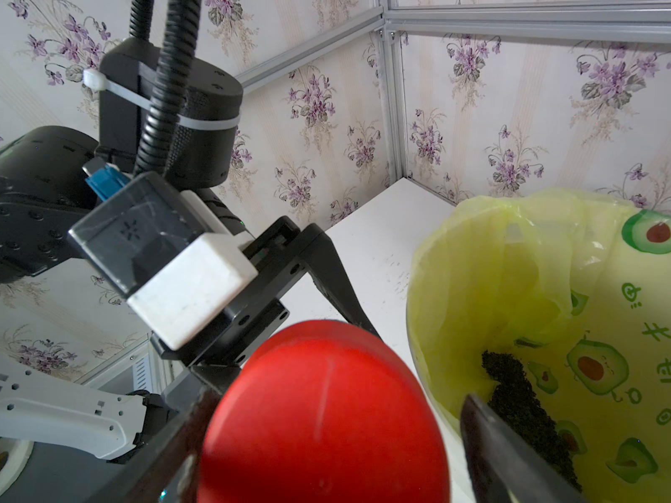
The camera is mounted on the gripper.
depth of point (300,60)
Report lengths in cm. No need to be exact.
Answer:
58 cm
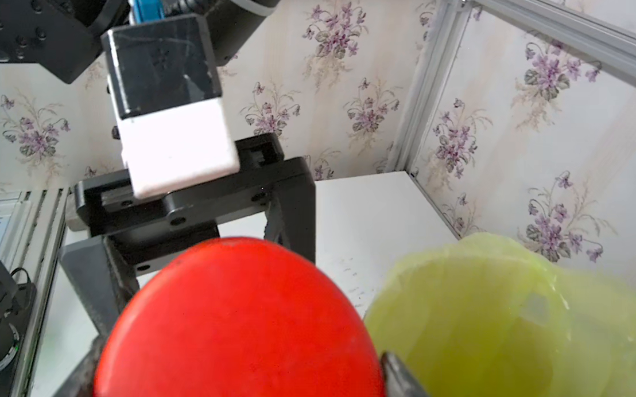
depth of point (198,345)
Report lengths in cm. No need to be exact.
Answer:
8 cm
